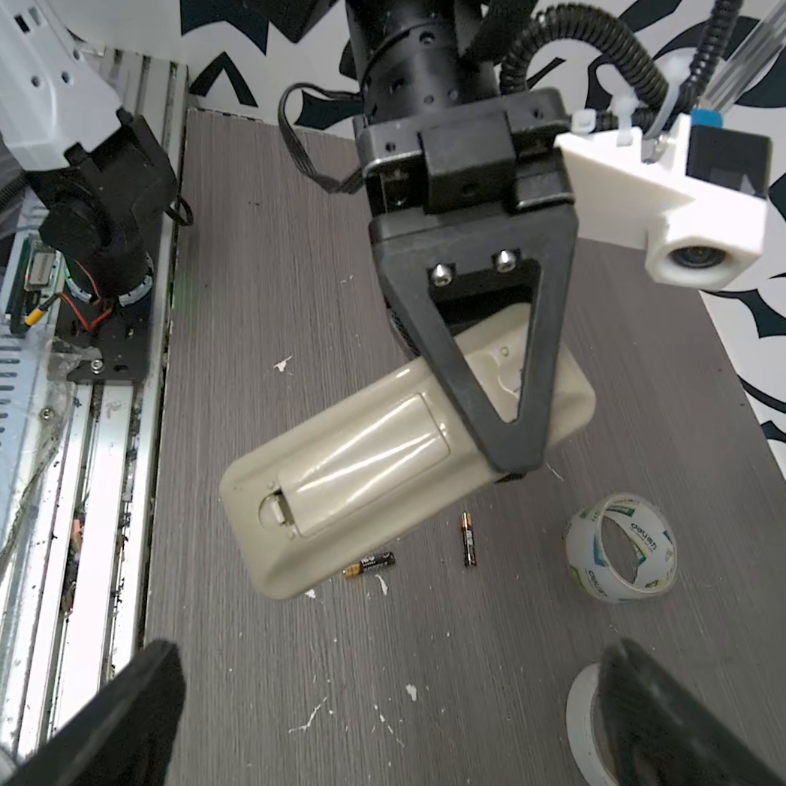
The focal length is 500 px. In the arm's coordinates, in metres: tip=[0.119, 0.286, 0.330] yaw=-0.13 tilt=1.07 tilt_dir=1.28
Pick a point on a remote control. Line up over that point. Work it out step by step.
Remote control: pixel (354, 468)
Where the gripper would land: (262, 715)
Offset right in the image ≈ 0.003 m
Offset up in the image ≈ 0.060 m
Image right, in the arm's axes = (cos(yaw), sin(yaw)) = (cos(-0.13), sin(-0.13)) = (0.992, -0.130)
Image up, in the arm's axes = (-sin(yaw), cos(yaw)) = (0.130, 0.992)
Move = offset right · image right + offset up · image up = 0.003 · (0.992, -0.130) + 0.060 · (0.130, 0.992) = (0.011, 0.059) m
Target = tip + move = (0.119, 0.286) + (0.011, 0.059) = (0.130, 0.345) m
Distance to move = √(0.011² + 0.059²) = 0.060 m
Lined up before the move (within 0.02 m)? 0.060 ≥ 0.02, so no
